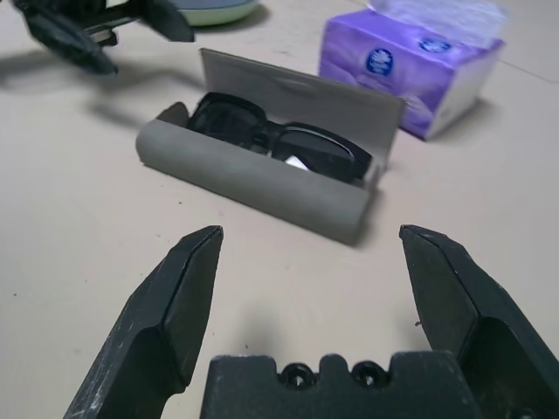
From the look of it, the spot at (267, 250) is 18.9 centimeters from the camera.
In this image, the depth of the spot at (495, 167) is roughly 25.7 centimeters.
The depth of the spot at (462, 156) is 26.5 centimeters.
From the look of it, the spot at (331, 50) is 29.6 centimeters from the camera.
